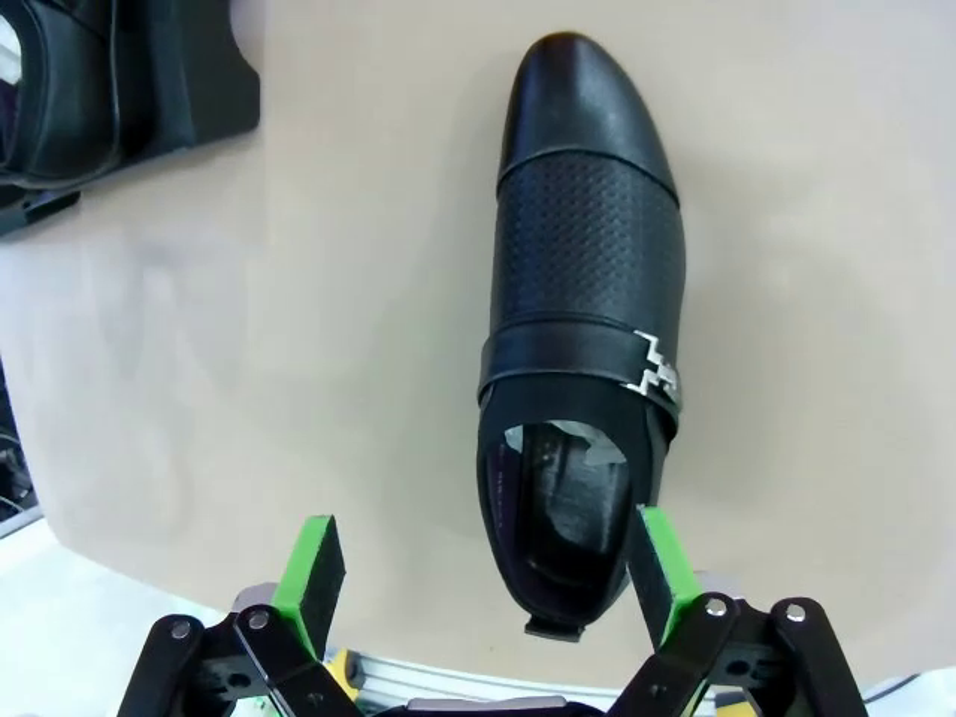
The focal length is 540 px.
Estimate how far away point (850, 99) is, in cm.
20.4
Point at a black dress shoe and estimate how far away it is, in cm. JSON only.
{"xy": [578, 395], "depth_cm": 19.1}
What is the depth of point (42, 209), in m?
0.331
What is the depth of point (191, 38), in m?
0.235
